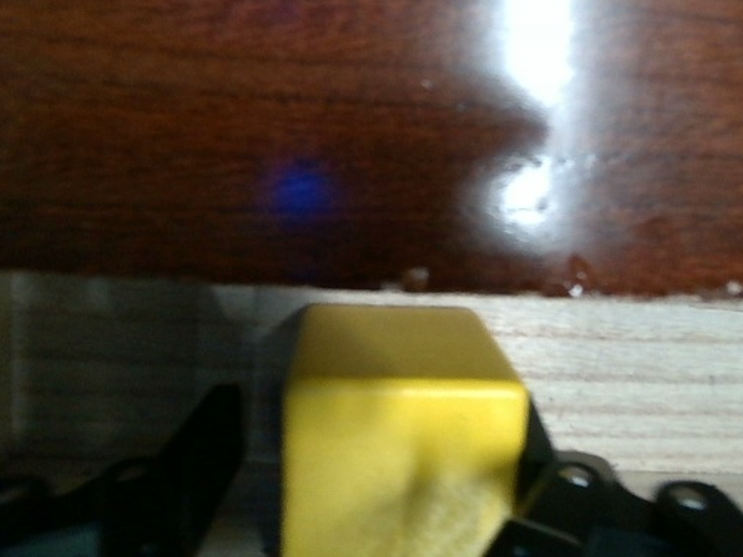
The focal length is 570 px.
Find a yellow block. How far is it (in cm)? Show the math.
Location: (405, 409)
Edges: (283, 430), (523, 435)
Apparent size = sqrt((523 - 283)^2 + (435 - 430)^2) = 240 px
Real size: about 4.8 cm
Depth = focal length * real size / apparent size = 570 * 4.8 / 240 = 11.4 cm
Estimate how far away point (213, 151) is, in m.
0.066
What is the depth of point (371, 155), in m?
0.068
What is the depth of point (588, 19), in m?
0.069
